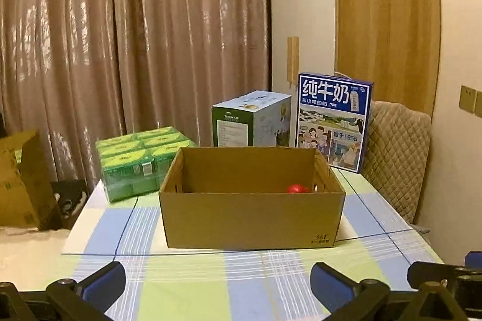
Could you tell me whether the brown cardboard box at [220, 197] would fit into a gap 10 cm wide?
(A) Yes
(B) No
(B) No
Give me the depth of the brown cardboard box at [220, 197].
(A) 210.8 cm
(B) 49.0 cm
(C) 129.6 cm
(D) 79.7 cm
(B) 49.0 cm
